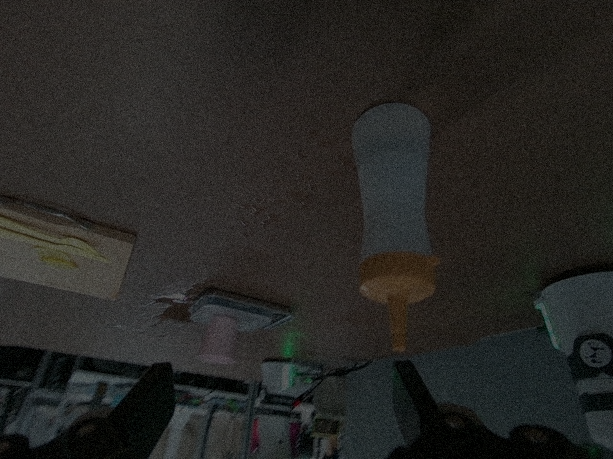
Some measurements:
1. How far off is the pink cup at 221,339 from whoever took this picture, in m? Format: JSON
{"answer_m": 0.731}
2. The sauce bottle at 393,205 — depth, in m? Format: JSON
{"answer_m": 0.285}
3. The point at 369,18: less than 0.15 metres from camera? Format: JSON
{"answer": false}
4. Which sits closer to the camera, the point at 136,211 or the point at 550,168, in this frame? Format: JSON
{"answer": "point at 550,168"}
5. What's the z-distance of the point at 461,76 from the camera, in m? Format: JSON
{"answer_m": 0.289}
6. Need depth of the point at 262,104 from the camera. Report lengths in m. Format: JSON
{"answer_m": 0.328}
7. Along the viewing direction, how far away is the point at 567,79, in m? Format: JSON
{"answer_m": 0.283}
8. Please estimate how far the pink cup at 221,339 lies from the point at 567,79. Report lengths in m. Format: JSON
{"answer_m": 0.670}
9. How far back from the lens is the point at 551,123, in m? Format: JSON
{"answer_m": 0.321}
